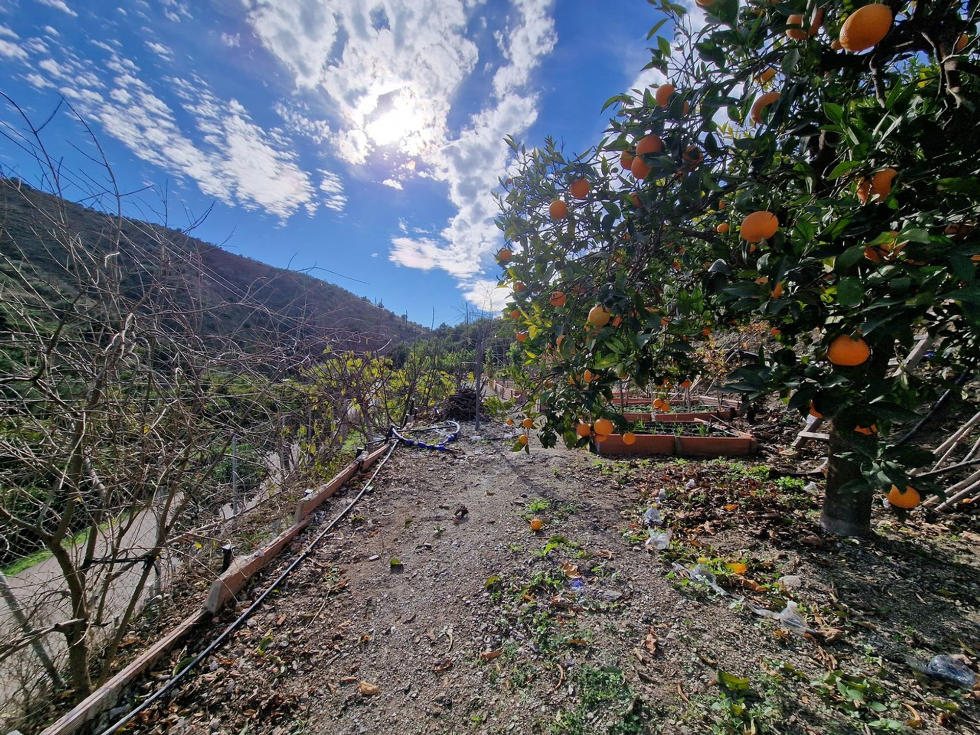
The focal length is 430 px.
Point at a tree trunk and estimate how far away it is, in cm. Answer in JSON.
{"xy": [844, 503], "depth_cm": 297.9}
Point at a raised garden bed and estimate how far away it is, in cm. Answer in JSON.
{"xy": [682, 441], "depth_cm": 476.9}
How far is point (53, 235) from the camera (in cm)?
248.7
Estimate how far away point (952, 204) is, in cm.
181.9
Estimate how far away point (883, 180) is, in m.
1.831
